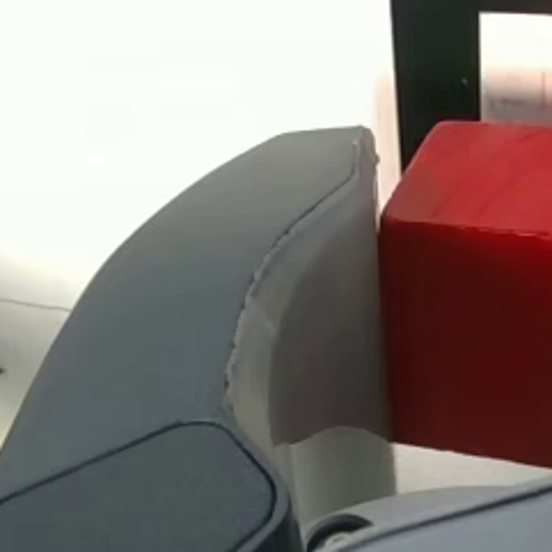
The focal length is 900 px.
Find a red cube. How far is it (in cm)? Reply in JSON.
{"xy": [525, 234], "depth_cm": 11.6}
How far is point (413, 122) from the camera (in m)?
0.192
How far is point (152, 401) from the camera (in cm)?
7.9
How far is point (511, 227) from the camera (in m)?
0.117
